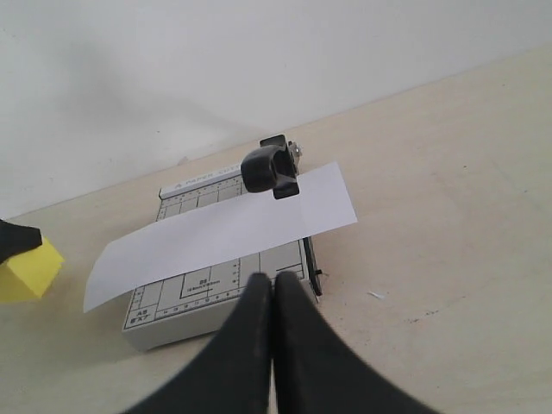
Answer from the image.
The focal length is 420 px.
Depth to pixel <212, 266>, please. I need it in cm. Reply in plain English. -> In camera coordinates, pixel <212, 266> has a depth of 41.3 cm.
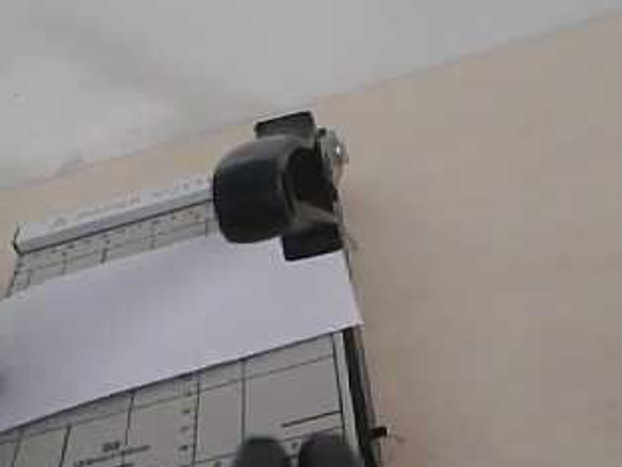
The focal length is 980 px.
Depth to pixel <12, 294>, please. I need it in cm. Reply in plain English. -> In camera coordinates, pixel <12, 294> has a depth of 51.5 cm.
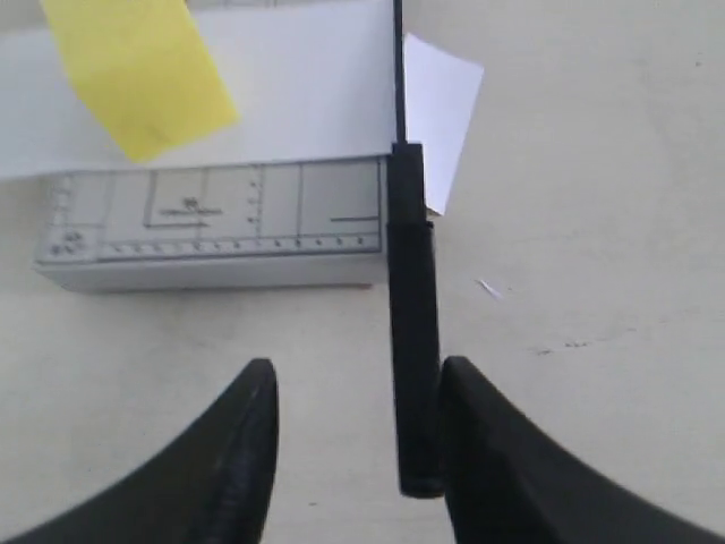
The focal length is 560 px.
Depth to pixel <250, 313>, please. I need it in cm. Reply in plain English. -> In camera coordinates, pixel <250, 313> has a depth of 29.6 cm.
